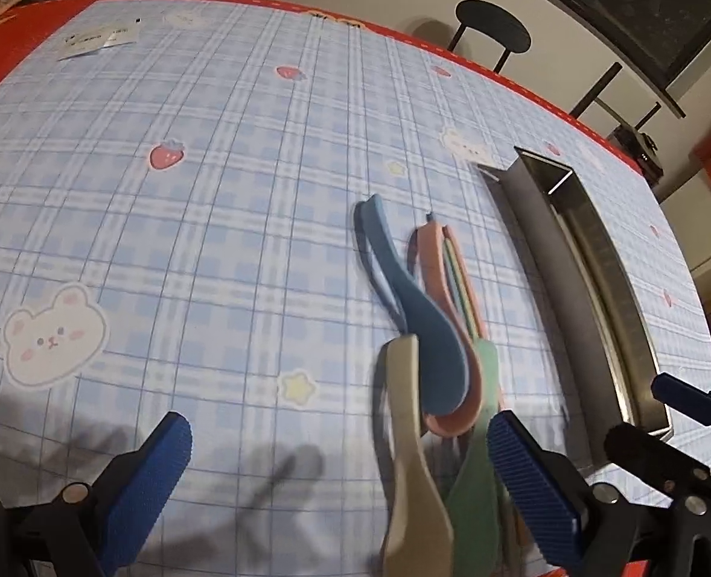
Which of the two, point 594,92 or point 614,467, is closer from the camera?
point 614,467

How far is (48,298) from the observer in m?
0.152

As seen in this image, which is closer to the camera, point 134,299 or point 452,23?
point 134,299

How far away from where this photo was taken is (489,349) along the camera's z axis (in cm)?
21.4

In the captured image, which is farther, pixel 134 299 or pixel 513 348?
pixel 513 348

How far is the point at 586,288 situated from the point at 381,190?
0.565 ft

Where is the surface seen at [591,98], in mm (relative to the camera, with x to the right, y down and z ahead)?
(1002, -823, 1194)

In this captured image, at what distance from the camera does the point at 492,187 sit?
12.87 inches

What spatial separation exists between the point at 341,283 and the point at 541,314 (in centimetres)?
16.6

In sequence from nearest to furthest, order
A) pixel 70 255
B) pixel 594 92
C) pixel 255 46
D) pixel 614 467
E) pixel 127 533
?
pixel 127 533, pixel 70 255, pixel 614 467, pixel 255 46, pixel 594 92

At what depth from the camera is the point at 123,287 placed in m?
0.172

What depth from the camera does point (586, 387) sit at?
9.47 inches

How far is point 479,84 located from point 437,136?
211 mm

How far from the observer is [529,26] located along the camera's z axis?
0.974 m

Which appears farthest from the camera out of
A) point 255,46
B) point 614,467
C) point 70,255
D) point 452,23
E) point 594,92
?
point 594,92

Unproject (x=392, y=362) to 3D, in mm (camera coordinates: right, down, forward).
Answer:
(20, 40, 198)

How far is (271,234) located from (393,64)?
1.011 ft

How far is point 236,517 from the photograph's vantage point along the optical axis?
14.1 centimetres

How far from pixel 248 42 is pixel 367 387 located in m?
0.363

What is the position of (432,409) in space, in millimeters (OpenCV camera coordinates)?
(40, 62, 182)

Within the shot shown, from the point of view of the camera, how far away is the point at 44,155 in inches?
7.36

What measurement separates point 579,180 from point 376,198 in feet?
0.808

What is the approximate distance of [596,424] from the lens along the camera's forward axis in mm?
226
